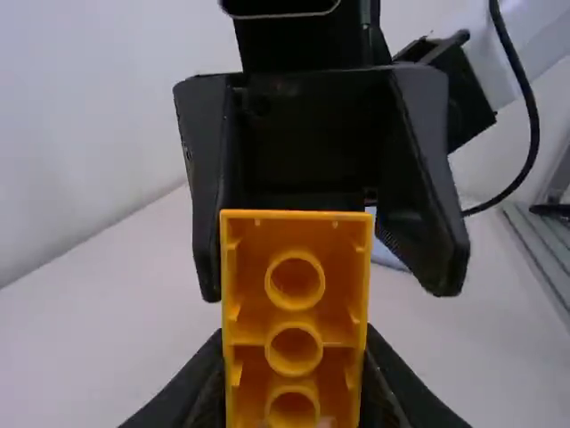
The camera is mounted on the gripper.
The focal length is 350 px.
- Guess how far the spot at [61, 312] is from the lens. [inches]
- 14.5 inches.
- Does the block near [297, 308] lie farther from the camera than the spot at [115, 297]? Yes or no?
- No.
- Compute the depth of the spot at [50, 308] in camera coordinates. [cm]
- 37.3 centimetres.
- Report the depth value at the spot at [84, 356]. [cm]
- 32.8 centimetres.
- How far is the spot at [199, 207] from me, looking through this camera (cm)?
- 8.2 centimetres.
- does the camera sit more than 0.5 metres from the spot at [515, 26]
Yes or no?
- No.
